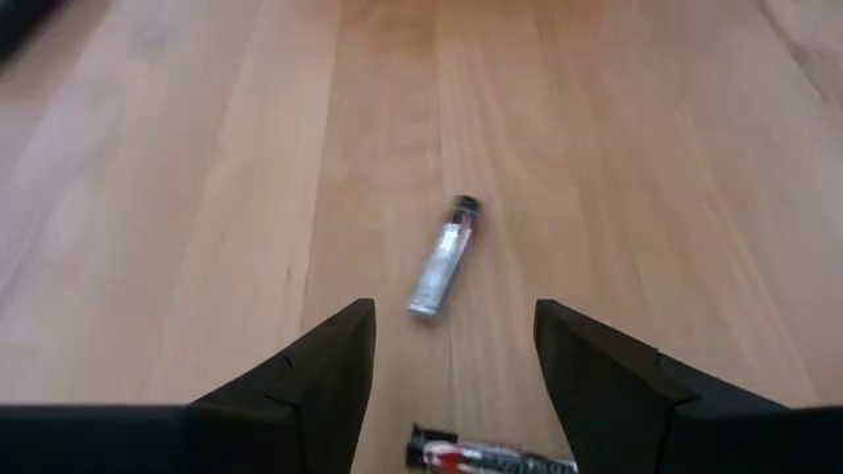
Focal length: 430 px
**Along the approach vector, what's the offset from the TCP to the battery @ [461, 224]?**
Approx. 4.6 cm.

